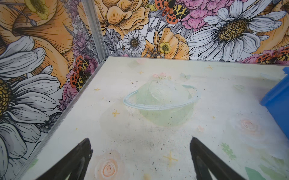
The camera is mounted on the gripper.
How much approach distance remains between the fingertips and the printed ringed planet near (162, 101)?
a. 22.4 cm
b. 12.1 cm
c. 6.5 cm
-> a.
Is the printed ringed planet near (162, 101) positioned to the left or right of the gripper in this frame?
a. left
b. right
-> b.
